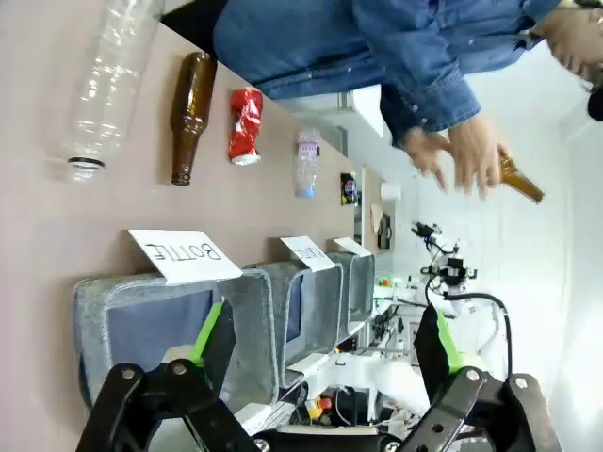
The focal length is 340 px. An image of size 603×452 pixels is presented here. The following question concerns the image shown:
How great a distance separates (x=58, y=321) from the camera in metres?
0.29

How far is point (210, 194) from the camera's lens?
1.786 feet

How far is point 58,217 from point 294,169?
0.62 m

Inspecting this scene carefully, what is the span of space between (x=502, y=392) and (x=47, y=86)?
17.94 inches

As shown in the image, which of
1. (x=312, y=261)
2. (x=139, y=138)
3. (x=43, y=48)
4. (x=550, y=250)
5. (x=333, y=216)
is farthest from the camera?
(x=550, y=250)

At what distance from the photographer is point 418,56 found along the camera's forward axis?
440 mm

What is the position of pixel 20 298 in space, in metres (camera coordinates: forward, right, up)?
(0.249, -0.287, -0.054)

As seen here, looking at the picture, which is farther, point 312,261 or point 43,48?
point 312,261

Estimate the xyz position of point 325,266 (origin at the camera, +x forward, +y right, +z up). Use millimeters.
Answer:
(784, 39, -54)

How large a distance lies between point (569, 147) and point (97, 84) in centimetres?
353.1

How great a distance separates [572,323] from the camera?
239.6 centimetres

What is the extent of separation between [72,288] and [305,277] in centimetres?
63.3

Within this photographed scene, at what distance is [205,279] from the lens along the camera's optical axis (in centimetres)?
40.2

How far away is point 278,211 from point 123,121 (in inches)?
18.30

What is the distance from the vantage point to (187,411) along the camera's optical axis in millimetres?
80

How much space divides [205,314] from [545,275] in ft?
10.18

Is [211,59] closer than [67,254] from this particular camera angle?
No

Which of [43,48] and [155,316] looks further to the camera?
[155,316]

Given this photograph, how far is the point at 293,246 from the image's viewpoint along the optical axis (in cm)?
74.5

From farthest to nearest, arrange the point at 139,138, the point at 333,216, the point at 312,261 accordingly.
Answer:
the point at 333,216 > the point at 312,261 > the point at 139,138

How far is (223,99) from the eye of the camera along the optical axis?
58.5 centimetres

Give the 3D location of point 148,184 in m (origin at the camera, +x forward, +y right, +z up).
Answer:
(0.423, -0.218, 0.081)

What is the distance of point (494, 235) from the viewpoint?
9.212 feet
